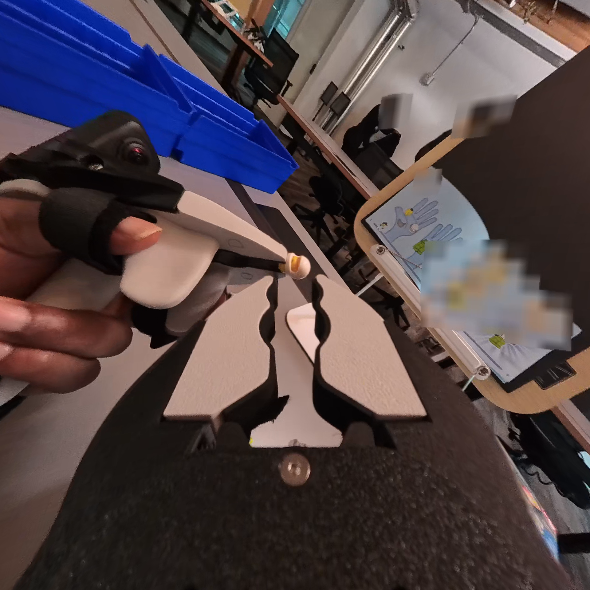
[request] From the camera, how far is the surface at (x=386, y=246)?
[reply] 0.344 m.
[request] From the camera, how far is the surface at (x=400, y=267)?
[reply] 0.331 m.
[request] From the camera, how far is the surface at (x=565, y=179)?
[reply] 0.300 m.
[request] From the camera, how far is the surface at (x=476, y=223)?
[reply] 0.302 m.
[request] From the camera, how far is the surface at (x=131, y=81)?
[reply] 0.340 m.
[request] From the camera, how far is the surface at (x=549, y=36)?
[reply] 2.986 m.
